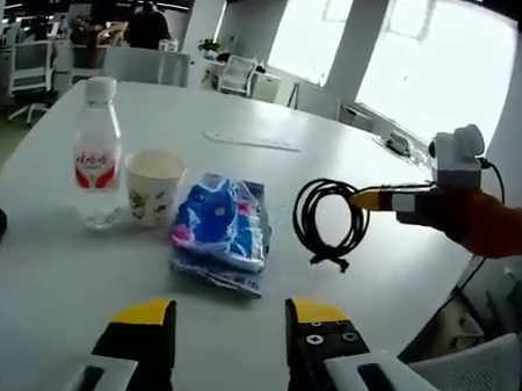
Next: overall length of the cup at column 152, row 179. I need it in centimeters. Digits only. 9.4
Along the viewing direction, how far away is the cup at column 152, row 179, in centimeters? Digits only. 25.0
